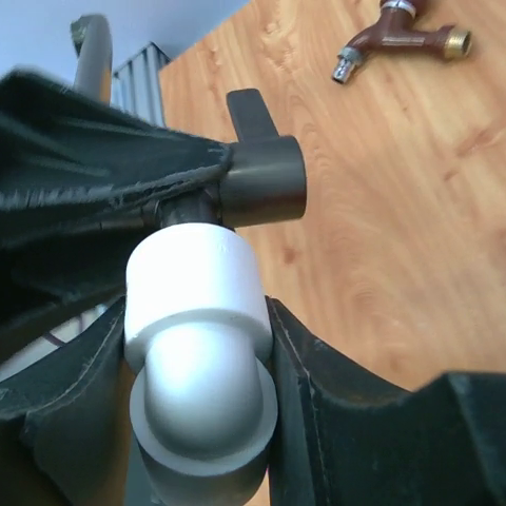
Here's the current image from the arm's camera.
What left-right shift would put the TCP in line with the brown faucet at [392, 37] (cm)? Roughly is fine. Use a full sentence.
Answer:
The left/right displacement of the brown faucet at [392, 37] relative to the tool tip is 17 cm to the right.
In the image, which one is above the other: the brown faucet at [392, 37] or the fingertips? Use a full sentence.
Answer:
The brown faucet at [392, 37] appears above the fingertips in the image.
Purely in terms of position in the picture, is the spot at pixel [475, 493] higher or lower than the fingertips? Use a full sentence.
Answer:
The spot at pixel [475, 493] is lower in the picture.
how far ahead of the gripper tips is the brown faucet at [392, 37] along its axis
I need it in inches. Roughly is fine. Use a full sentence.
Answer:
For the fingertips to be even with the brown faucet at [392, 37], the arm must advance 12 in.
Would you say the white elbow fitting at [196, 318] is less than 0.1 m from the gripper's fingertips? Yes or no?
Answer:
yes
